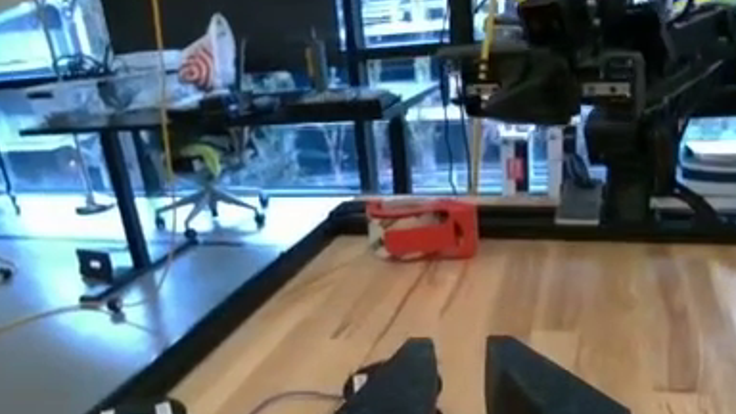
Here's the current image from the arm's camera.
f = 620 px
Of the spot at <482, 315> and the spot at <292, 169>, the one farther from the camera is the spot at <292, 169>.
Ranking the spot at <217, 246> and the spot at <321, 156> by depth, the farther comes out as the spot at <321, 156>.
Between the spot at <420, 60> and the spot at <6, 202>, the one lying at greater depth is the spot at <6, 202>.
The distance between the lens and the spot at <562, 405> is seven centimetres.
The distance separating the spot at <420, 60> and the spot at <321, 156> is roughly eighty-seven centimetres.
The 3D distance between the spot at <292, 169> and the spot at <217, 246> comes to eighty-three centimetres.
